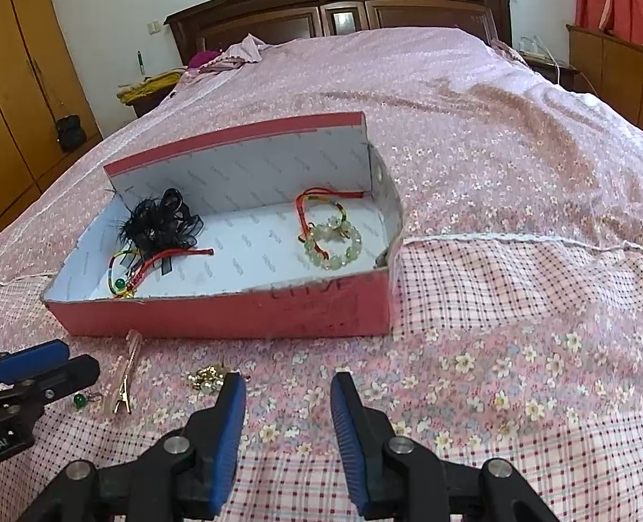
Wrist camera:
The picture puts the gold pearl brooch at (208, 377) at a depth of 18.7 centimeters.
The red cardboard box at (230, 313) and pixel (507, 243) differ in depth, and the closer of them is the red cardboard box at (230, 313).
The range offset of pixel (466, 111) beyond pixel (511, 124) is 7.7 centimeters.
The pink hair clip at (123, 377) lies at roughly 18.9 centimeters from the camera.
The distance from the camera to pixel (422, 359) is 17.4 centimeters.
